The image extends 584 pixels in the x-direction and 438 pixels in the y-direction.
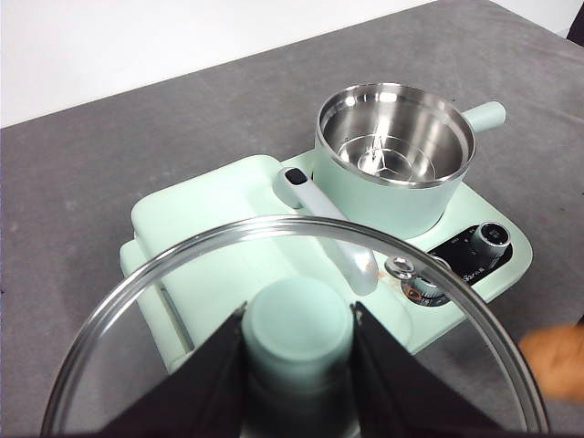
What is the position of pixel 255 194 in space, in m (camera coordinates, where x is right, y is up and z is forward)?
(-0.044, 0.025, 0.421)

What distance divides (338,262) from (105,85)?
49.9 centimetres

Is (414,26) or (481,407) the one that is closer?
(481,407)

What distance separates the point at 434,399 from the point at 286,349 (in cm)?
3.9

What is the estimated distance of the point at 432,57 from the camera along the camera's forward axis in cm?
78.0

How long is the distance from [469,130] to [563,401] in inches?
10.81

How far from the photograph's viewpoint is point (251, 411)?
0.114 meters

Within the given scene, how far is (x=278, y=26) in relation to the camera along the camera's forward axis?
752 mm

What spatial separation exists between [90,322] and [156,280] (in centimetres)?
2.8

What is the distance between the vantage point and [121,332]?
1.349ft

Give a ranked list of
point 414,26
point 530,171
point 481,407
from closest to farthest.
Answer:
point 481,407, point 530,171, point 414,26

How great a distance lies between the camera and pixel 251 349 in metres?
0.108

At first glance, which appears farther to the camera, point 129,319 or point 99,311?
point 129,319

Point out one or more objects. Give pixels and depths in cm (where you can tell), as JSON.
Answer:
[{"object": "small steamer", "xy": [392, 169], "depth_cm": 45.9}, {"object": "lid", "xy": [292, 274]}]

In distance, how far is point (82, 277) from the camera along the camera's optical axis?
448mm

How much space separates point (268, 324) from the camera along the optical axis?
0.108 metres

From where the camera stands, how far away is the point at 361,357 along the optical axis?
9.8 centimetres

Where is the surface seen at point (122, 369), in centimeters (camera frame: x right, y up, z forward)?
(-16.4, -14.0, 38.8)
